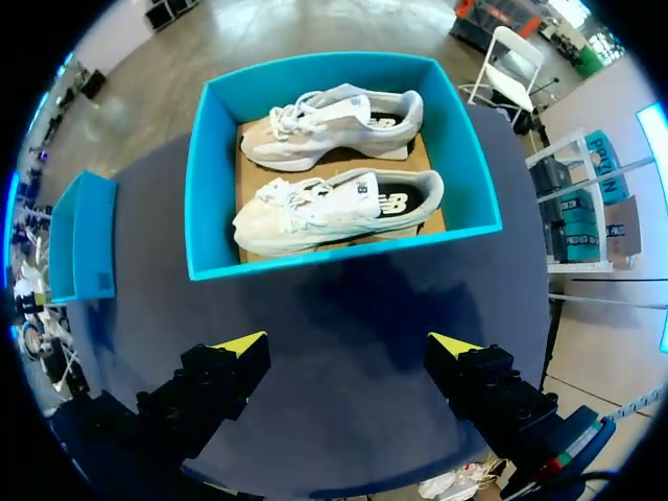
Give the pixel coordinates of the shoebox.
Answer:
(346, 256)

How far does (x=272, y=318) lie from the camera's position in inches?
13.17

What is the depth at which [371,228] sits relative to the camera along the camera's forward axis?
0.247 meters

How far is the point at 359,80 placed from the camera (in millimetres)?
286

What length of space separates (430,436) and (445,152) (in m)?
0.573

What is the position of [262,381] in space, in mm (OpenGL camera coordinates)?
(-155, -224, -327)

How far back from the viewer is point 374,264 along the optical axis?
1.145ft

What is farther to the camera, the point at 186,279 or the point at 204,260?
the point at 186,279

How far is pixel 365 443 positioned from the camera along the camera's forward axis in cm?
33.3

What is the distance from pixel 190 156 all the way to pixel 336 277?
0.912 feet

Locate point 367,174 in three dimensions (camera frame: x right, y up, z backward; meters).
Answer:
(0.022, 0.093, -0.237)

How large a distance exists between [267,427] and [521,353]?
1.927 feet

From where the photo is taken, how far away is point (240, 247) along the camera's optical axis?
0.329 metres

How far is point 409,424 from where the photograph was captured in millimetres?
341

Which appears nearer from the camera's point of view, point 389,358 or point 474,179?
point 474,179

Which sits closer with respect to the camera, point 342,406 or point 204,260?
point 204,260

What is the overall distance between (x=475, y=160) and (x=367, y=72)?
0.223m

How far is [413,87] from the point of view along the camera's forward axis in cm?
30.5
